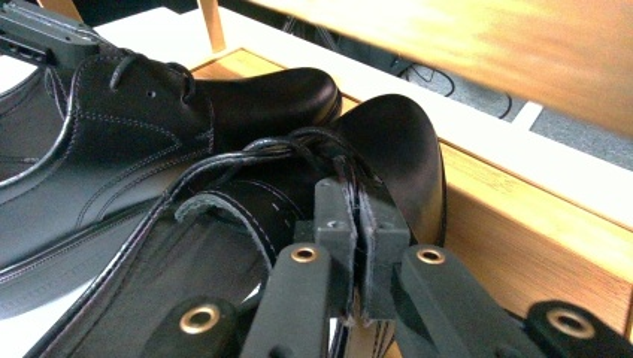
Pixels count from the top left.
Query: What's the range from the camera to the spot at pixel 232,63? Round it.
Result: 15 in.
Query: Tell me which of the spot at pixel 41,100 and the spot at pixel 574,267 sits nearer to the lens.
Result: The spot at pixel 41,100.
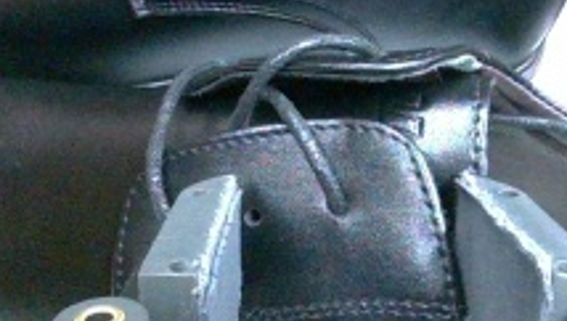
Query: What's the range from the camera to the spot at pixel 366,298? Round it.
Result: 4 in.
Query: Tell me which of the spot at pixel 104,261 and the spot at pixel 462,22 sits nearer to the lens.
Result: The spot at pixel 104,261.
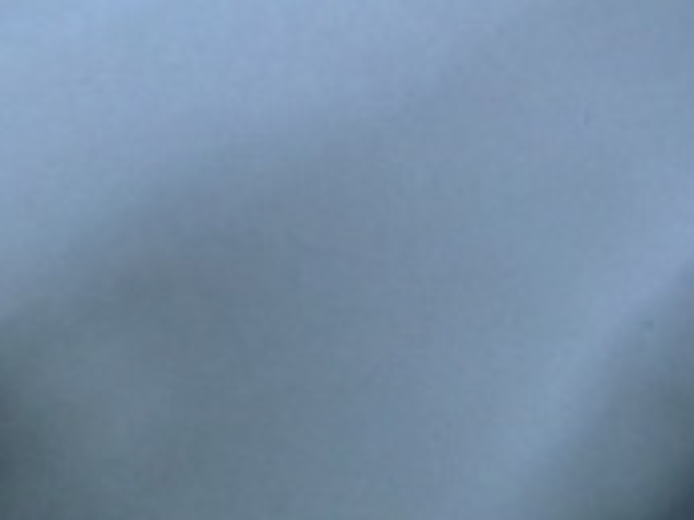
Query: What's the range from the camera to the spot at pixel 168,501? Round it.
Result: 4 in.
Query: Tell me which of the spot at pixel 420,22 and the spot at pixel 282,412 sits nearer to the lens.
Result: The spot at pixel 282,412.
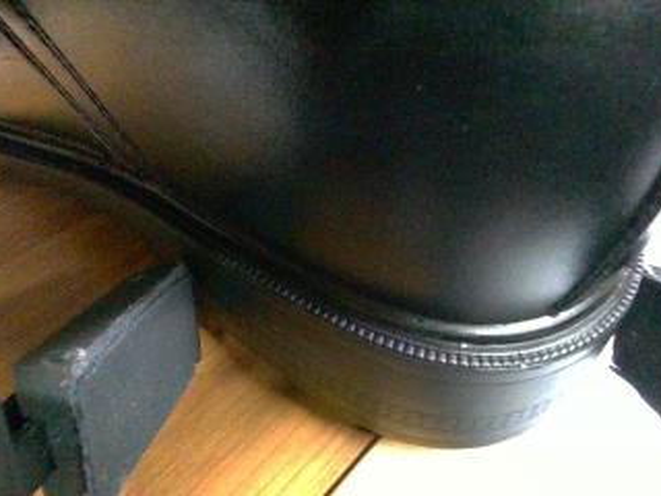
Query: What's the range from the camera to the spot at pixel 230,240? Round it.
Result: 3 in.
